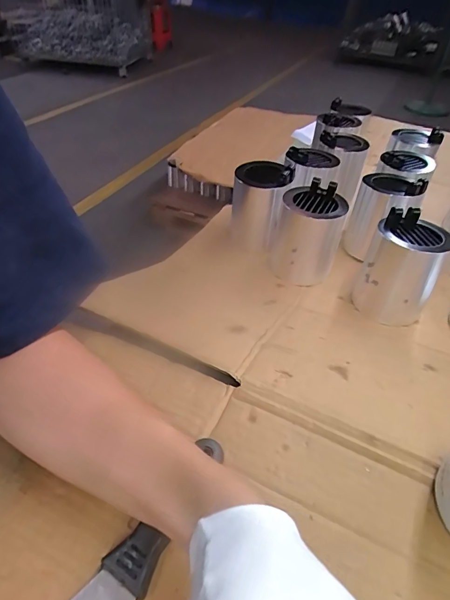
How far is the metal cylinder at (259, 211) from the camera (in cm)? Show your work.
Edges: (272, 161), (241, 246)
True size: about 13.9 cm
Size in the image = sqrt((272 - 241)^2 + (246 - 161)^2) = 90 px
Focal length: about 370 px
Depth = focal length * true size / size in the image = 370 * 13.9 / 90 = 57.1 cm
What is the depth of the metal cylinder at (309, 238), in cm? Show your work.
Edges: (319, 178), (295, 284)
True size: about 15.3 cm
Size in the image = sqrt((319 - 295)^2 + (284 - 178)^2) = 109 px
Depth = focal length * true size / size in the image = 370 * 15.3 / 109 = 51.9 cm
